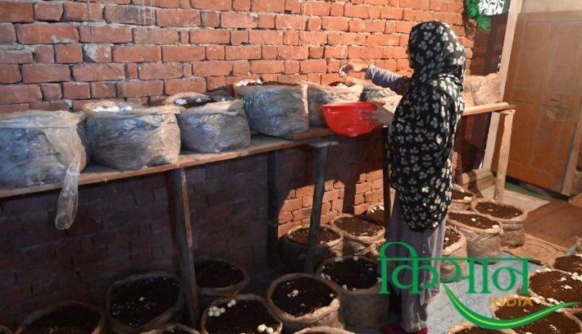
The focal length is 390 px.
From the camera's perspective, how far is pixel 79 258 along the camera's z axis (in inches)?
97.6

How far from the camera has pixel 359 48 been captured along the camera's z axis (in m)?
3.35

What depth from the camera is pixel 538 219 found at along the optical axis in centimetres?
445

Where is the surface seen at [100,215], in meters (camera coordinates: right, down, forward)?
(-1.22, 0.31, 2.48)

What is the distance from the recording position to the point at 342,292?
2.68 meters

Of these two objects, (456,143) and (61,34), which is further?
(456,143)

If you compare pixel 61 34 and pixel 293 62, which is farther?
pixel 293 62

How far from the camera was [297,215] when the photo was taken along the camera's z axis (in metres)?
3.43

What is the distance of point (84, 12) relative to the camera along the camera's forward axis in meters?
2.10

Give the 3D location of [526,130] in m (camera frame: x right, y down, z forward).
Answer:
(3.12, -0.49, 5.20)

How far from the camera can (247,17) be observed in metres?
2.67

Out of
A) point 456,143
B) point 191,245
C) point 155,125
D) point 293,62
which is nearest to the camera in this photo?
point 155,125

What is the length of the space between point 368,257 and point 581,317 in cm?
147

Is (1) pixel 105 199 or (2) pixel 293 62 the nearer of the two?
(1) pixel 105 199

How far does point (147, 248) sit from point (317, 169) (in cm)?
132

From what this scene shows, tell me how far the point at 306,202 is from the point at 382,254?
3.15 feet

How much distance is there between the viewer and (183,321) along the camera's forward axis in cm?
250

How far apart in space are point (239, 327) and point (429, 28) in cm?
206

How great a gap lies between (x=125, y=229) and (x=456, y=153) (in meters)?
3.75

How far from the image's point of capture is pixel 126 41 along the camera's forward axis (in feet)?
7.43

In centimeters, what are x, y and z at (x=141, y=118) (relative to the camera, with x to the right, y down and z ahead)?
(-71, -23, 185)

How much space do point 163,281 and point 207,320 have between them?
1.55 feet

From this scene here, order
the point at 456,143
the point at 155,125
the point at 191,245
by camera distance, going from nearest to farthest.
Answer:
1. the point at 155,125
2. the point at 191,245
3. the point at 456,143
